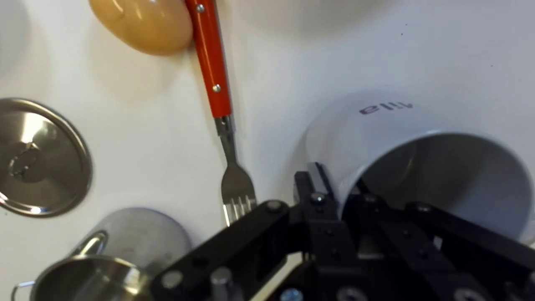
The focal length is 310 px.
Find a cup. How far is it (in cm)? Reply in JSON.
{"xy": [383, 142], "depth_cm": 13.4}
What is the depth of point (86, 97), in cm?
22.6
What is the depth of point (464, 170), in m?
0.173
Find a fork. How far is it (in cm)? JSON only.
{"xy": [236, 183], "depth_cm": 24.2}
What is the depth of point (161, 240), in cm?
22.6
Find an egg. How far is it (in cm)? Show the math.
Pixel: (149, 23)
Edges: (106, 27), (192, 27)
Size in pixels = 192 - 106 = 86 px
Real size ~ 4.9 cm
Depth = focal length * real size / size in pixels = 310 * 4.9 / 86 = 17.7 cm
